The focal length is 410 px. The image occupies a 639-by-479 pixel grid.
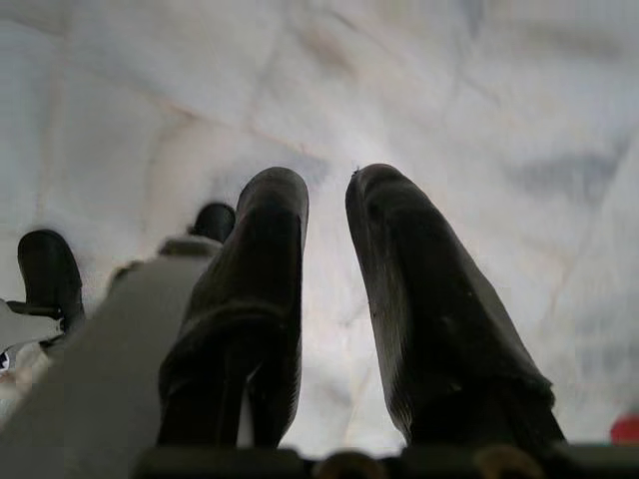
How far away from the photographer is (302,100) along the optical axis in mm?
634

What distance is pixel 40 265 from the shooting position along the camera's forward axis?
1.864 ft

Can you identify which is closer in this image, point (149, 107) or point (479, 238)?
point (149, 107)

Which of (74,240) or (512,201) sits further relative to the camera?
(512,201)

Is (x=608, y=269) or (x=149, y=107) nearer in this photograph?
(x=149, y=107)

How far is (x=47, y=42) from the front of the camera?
58.4cm

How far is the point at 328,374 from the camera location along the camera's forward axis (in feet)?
2.284

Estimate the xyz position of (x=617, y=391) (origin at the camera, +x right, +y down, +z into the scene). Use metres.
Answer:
(0.589, 0.317, 0.808)

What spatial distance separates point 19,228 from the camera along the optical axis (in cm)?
60.2

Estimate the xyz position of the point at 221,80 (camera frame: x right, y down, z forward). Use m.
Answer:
(-0.152, -0.232, 0.616)

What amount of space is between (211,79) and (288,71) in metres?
0.118

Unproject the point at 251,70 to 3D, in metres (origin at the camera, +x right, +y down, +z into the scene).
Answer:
(-0.107, -0.248, 0.621)

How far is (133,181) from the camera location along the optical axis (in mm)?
611

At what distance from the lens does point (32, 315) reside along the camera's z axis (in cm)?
49.8

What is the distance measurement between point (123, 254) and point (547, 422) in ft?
2.121

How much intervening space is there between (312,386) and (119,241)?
391 mm

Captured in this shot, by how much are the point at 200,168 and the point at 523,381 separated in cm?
60.4

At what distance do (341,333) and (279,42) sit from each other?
47.9cm

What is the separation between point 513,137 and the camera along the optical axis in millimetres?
690

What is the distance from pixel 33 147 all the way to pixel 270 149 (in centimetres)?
34.6

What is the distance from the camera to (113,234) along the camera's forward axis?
614 millimetres
